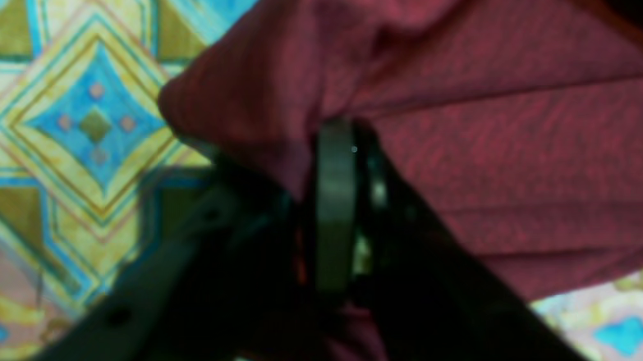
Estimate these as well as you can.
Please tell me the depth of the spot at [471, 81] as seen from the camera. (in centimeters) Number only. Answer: 12.1
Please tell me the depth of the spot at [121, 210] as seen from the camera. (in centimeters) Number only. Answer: 13.4
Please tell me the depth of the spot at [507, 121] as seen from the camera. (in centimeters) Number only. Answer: 12.1
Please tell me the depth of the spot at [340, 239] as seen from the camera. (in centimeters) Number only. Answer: 9.9
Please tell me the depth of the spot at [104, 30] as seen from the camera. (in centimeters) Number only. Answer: 12.7
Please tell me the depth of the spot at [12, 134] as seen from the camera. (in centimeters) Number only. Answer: 13.1
